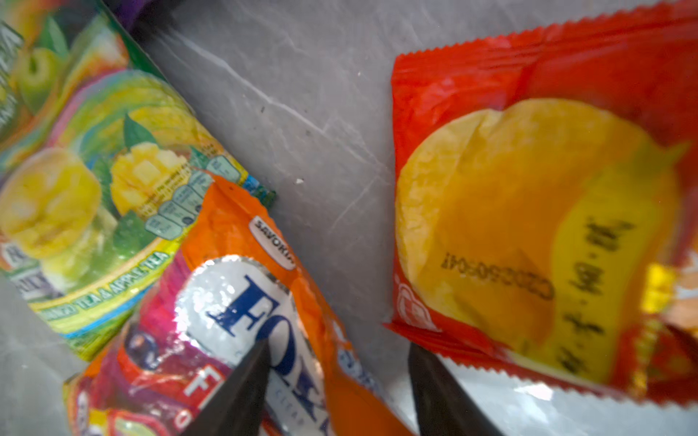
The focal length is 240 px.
Question: I'm wondering how far the red-and-yellow packet at pixel (529, 189) is from the green fruit-tea bag at pixel (95, 170). (Unit: metres) Round it.
Answer: 0.14m

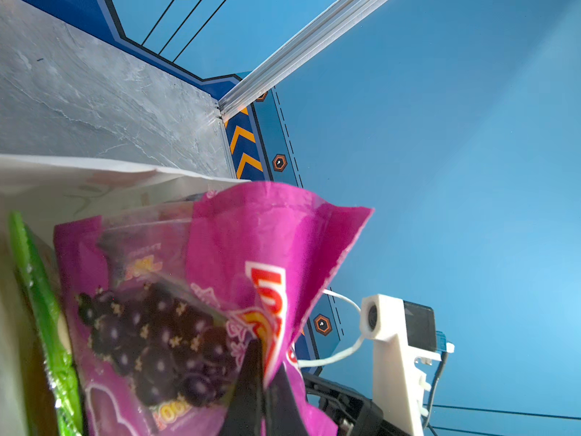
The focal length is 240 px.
Question: I'm wondering how far pixel (369, 413) is from pixel (461, 81). (Unit: metres) Round it.
Answer: 0.52m

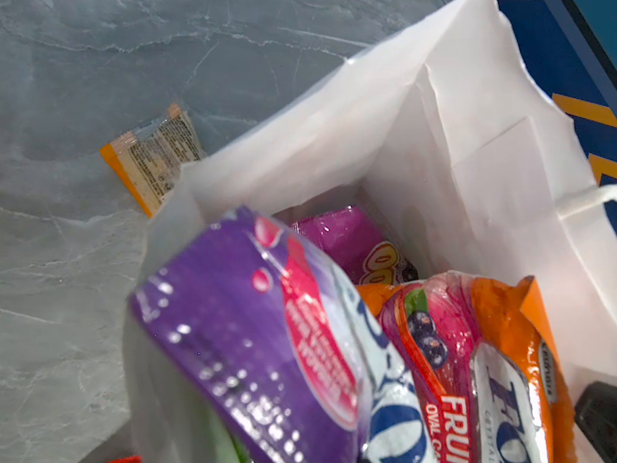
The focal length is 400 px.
Question: I'm wondering how far pixel (559, 354) is from pixel (551, 454). (Unit: metres) Round it.
Answer: 0.03m

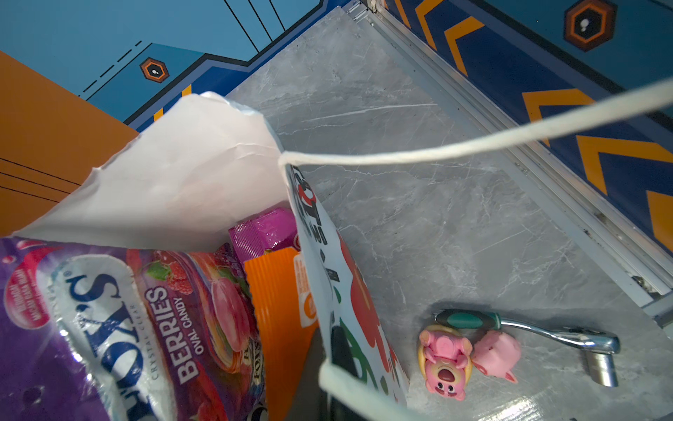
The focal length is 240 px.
Question: I'm wondering how far pixel (351, 83) is from the ratchet wrench at pixel (546, 332). (Unit: metres) Round it.
Answer: 0.42m

